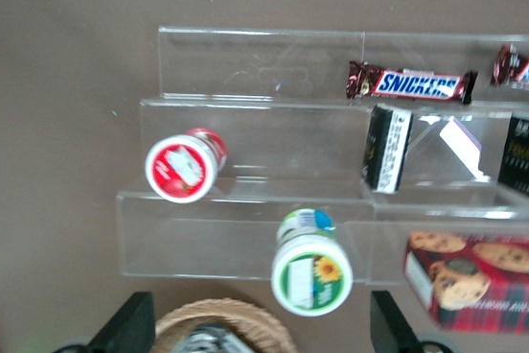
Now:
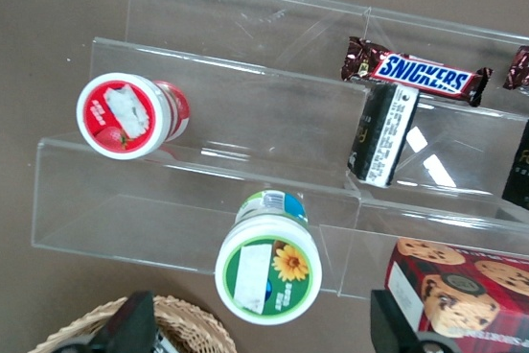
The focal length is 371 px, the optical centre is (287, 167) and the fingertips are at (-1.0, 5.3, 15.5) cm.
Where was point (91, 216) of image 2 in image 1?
[164, 246]
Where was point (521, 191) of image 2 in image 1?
[512, 177]
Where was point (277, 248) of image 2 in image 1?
[316, 260]
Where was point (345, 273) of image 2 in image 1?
[371, 266]
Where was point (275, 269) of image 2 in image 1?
[316, 275]
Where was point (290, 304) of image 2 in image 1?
[331, 298]
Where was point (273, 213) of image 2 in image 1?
[308, 233]
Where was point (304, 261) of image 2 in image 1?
[336, 267]
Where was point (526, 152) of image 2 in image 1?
[512, 146]
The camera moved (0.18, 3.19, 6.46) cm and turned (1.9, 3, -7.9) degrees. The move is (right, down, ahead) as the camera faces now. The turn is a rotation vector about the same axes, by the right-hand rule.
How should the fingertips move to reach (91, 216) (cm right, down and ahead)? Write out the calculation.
Same point in image 1: (164, 246)
Lens distortion: small
With the camera's turn undone = (164, 246) rotated by (-1.9, -3, 7.9) degrees = (130, 241)
Parallax in x = 130 - 91 = 39 px
Pixels from centre = 130 - 287 = -157 px
Depth = (focal length * move right - pixels from centre * move ahead) / parallax = (371 * 0.18 - (-157) * 6.46) / 39 = (66.78 - (-1014.22)) / 39 = 1081 / 39 = 27.7 cm
Right of the camera ≈ -14.8 cm
Down from the camera ≈ 3.7 cm
Offset = (right, down, depth) - fingertips = (-14.8, 3.7, 27.7) - (-1.0, 5.3, 15.5) = (-13.8, -1.6, 12.2) cm
Between the fingers? no
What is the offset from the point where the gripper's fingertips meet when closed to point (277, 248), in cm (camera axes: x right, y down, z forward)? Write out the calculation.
Same point in image 1: (316, 260)
Lens distortion: small
With the camera's turn undone = (316, 260) rotated by (-1.9, -3, 7.9) degrees = (283, 275)
Parallax in y = 275 - 248 = 27 px
Pixels from centre = 275 - 167 = 108 px
Depth = (focal length * move down - pixels from centre * move ahead) / parallax = (371 * 3.19 - 108 * 6.46) / 27 = (1183.49 - 697.68) / 27 = 485.81 / 27 = 18.0 cm
Right of the camera = (x - centre x) * depth / focal length = (277 - 287) * 18.0 / 371 = -0.5 cm
Down from the camera = (y - centre y) * depth / focal length = (248 - 167) * 18.0 / 371 = 3.9 cm
Offset = (right, down, depth) - fingertips = (-0.5, 3.9, 18.0) - (-1.0, 5.3, 15.5) = (0.5, -1.4, 2.5) cm
Between the fingers? no
